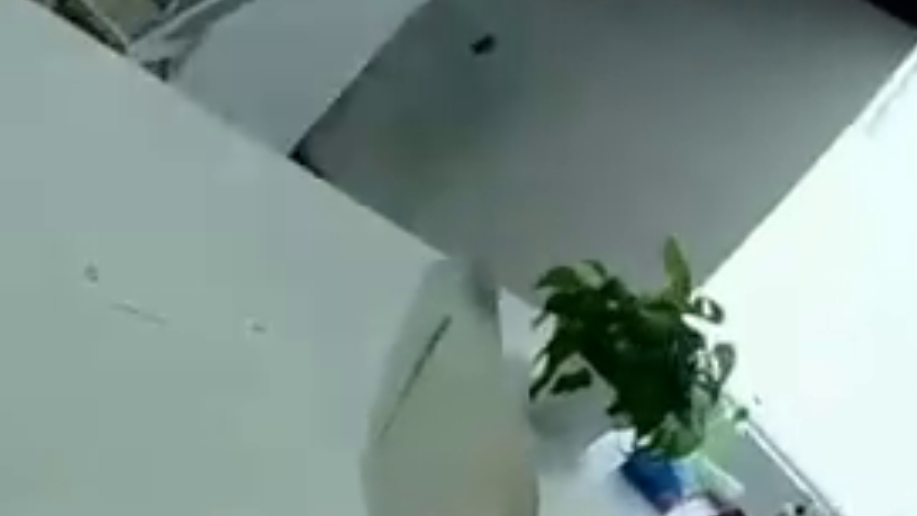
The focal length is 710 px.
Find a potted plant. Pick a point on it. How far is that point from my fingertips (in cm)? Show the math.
Where the fingertips would meet: pixel (474, 504), depth ≈ 12.4 cm
Potted plant: pixel (622, 335), depth ≈ 111.7 cm
Ahead = object depth - fingertip depth = 111.7 - 12.4 = 99.3 cm
Right of the fingertips ≈ 21.6 cm
Down from the fingertips ≈ 11.8 cm
Distance = √(ahead² + right² + down²) = √(99.3² + 21.6² + 11.8²) = 102.3 cm
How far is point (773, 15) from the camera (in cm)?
300.0
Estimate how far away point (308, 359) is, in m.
0.733
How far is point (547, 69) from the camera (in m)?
3.529
